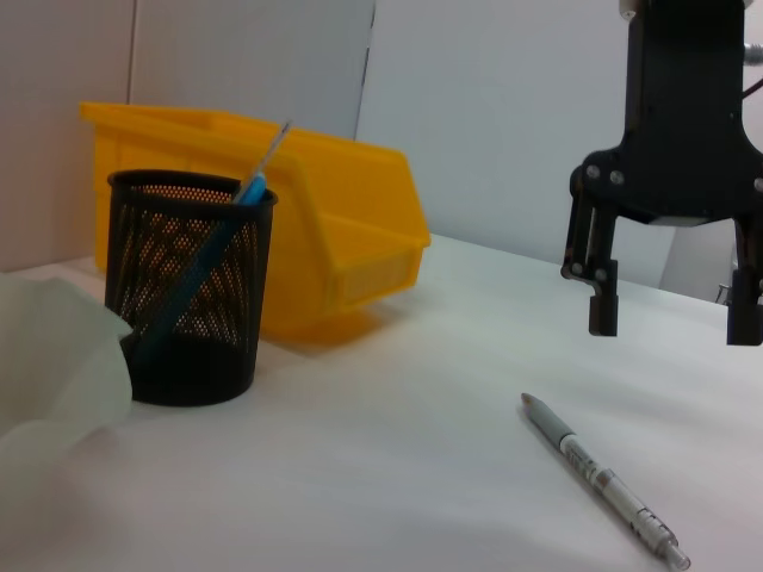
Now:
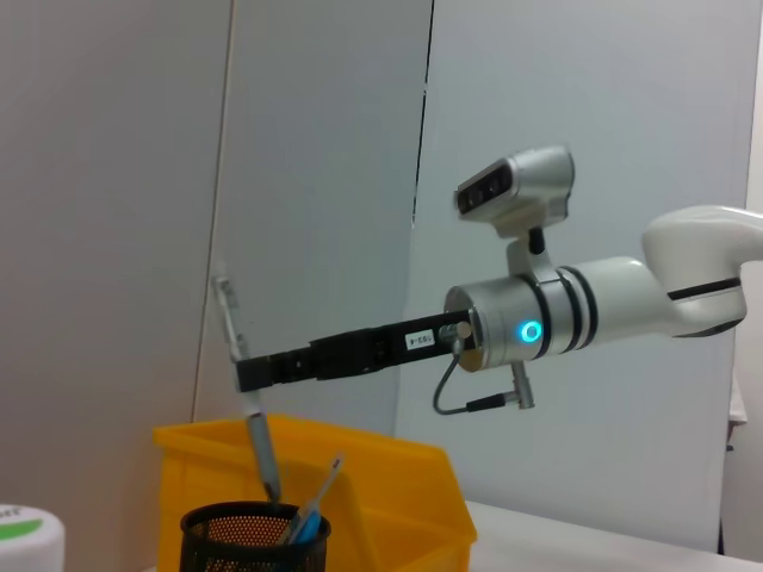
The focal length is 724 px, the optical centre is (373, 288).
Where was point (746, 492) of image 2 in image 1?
[684, 261]
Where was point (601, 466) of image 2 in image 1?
[560, 203]
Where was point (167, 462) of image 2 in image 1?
[100, 141]
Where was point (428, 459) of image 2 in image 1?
[388, 162]
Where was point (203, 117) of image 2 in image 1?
out of view
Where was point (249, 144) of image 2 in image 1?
out of view
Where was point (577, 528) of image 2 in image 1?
[528, 259]
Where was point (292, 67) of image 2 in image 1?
out of view
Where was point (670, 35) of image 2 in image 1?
out of view
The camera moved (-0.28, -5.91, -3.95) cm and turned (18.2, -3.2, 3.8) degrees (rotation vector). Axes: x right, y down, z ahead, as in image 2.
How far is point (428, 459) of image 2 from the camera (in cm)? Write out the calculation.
Same point in image 1: (388, 162)
Lens distortion: small
Corrected for the turn = (388, 162) rotated by (-18.2, 3.2, -3.8) degrees = (428, 392)
Shift in y = 392 - 459 = -67 px
Pixels from centre = 392 - 288 = 104 px
Depth = (focal length * move down - pixels from centre * move ahead) / shift = (724 * (-5.91) - 104 * (-3.95)) / (-67) = (-4278.84 - (-410.8)) / (-67) = -3868.04 / (-67) = 57.7 cm
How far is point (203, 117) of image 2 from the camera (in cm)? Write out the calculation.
Same point in image 1: out of view, so can't triangulate
Depth: about 61.6 cm
